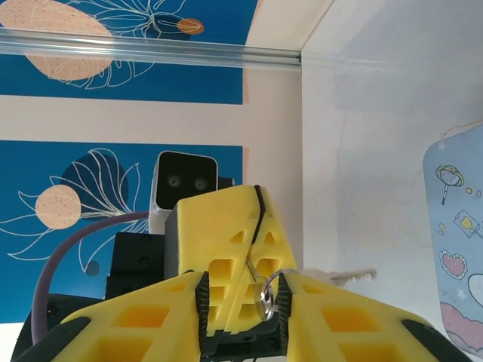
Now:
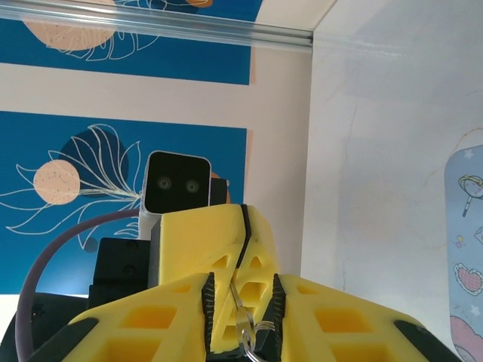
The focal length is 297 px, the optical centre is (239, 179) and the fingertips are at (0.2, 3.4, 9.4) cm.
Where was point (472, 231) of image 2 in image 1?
[452, 218]
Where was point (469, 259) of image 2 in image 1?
[451, 245]
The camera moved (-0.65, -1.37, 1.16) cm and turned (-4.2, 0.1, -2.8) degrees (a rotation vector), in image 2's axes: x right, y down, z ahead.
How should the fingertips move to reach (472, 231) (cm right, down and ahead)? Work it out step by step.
Same point in image 1: (452, 218)
Lens distortion: small
Corrected for the turn = (452, 218) rotated by (4.2, -0.1, 2.8) degrees = (448, 206)
Disparity in y = 206 - 231 = -25 px
Pixels from centre = 206 - 179 = 27 px
Depth = (focal length · move down - pixels from centre · move ahead) / disparity = (297 · (-1.37) - 27 · 1.16) / (-25) = (-406.89 - 31.32) / (-25) = -438.21 / (-25) = 17.5 cm
Right of the camera ≈ 14.0 cm
Down from the camera ≈ 3.1 cm
Offset = (right, down, depth) - fingertips = (14.0, 3.1, 17.5) - (0.2, 3.4, 9.4) = (13.8, -0.3, 8.1) cm
Would the fingertips close on that exact spot? no
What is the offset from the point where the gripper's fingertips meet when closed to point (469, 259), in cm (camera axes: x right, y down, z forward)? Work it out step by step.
Same point in image 1: (451, 245)
Lens distortion: small
Corrected for the turn = (451, 245) rotated by (4.2, -0.1, 2.8) degrees = (444, 232)
Disparity in y = 232 - 259 = -27 px
Pixels from centre = 232 - 179 = 53 px
Depth = (focal length · move down - pixels from centre · move ahead) / disparity = (297 · (-1.37) - 53 · 1.16) / (-27) = (-406.89 - 61.48) / (-27) = -468.37 / (-27) = 17.3 cm
Right of the camera ≈ 13.6 cm
Down from the camera ≈ 4.7 cm
Offset = (right, down, depth) - fingertips = (13.6, 4.7, 17.3) - (0.2, 3.4, 9.4) = (13.4, 1.3, 7.9) cm
Would the fingertips close on that exact spot? no
